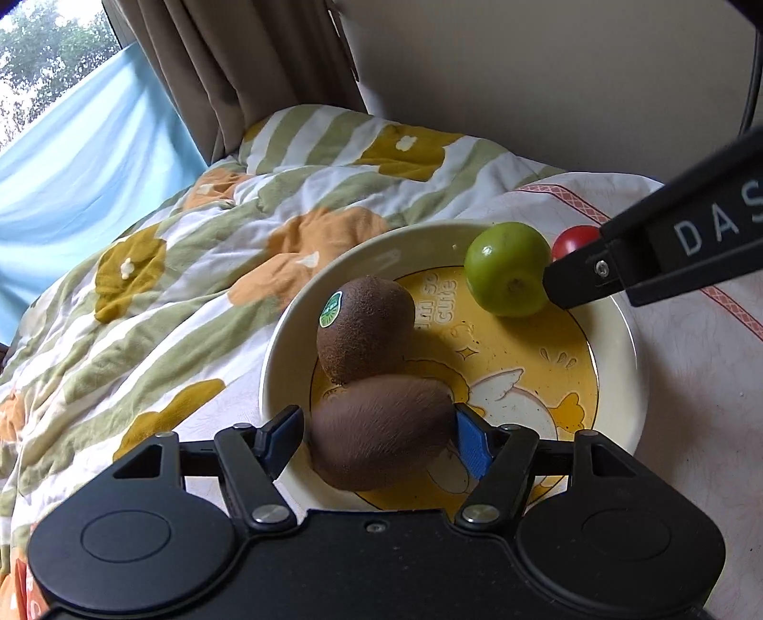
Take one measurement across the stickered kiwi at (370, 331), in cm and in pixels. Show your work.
Actual size ≈ 4.8 cm
Endpoints: (318, 326), (409, 336)
Size in the image = sqrt((409 - 318)^2 + (336 - 326)^2) = 92 px
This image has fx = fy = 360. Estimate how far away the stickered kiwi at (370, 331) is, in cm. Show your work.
Distance from the camera = focal length * actual size / size in the image = 360 * 4.8 / 92 = 18.8 cm
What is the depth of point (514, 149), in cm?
82.1
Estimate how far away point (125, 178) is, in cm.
96.5
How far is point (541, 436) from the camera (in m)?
0.16
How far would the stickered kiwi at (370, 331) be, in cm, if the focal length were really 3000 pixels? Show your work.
Distance from the camera = focal length * actual size / size in the image = 3000 * 4.8 / 92 = 156.5 cm
